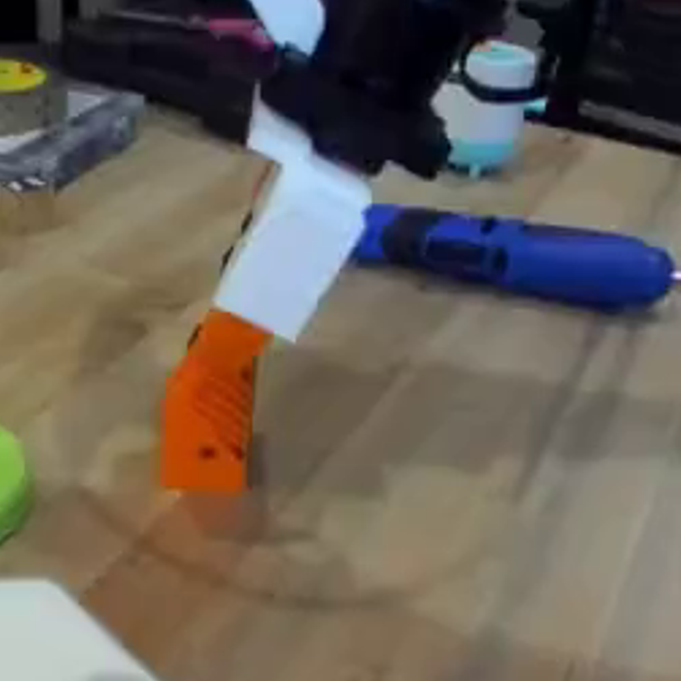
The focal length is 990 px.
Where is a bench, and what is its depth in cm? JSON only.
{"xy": [552, 506], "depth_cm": 46.4}
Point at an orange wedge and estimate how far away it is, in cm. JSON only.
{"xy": [210, 405], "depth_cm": 43.0}
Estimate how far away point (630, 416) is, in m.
0.53
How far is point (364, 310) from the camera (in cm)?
60.5
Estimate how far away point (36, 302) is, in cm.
58.5
